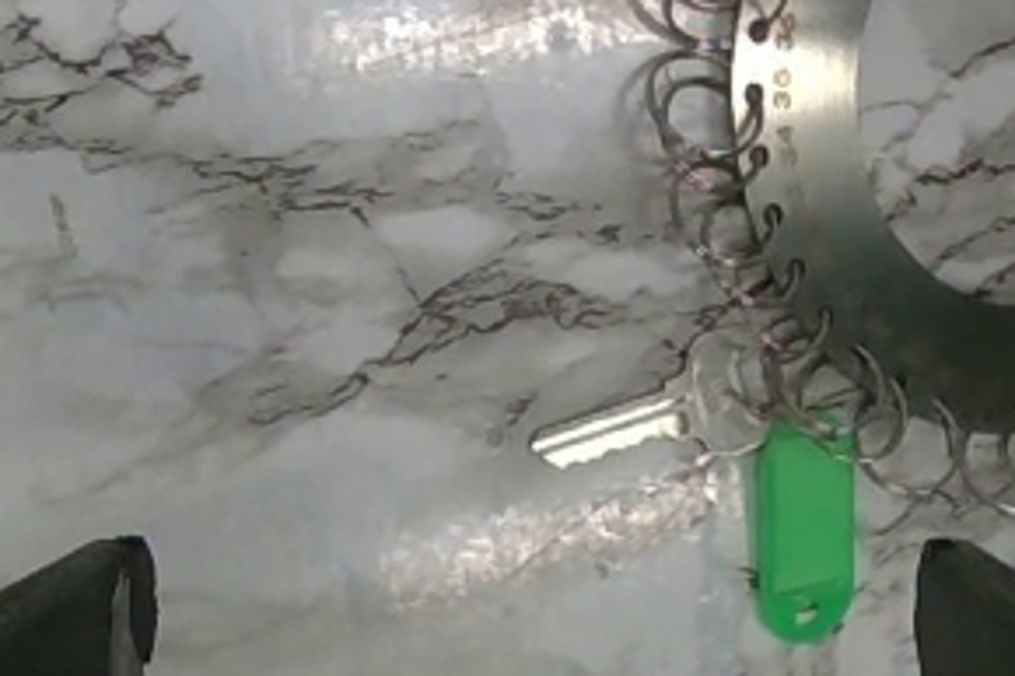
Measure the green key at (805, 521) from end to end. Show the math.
Physical size ≈ 4.4 cm
Endpoints: (805, 432), (805, 642)
Size in the image = 642 − 432 = 210 px
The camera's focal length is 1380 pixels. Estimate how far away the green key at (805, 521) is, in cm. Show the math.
Distance = focal length × physical size / size in the image = 1380 × 4.4 / 210 = 28.9 cm
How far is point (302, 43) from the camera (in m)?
0.226
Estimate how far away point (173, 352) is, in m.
0.226
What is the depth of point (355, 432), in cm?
24.1
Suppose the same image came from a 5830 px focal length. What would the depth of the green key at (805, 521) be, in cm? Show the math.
Distance = focal length × physical size / size in the image = 5830 × 4.4 / 210 = 122.2 cm
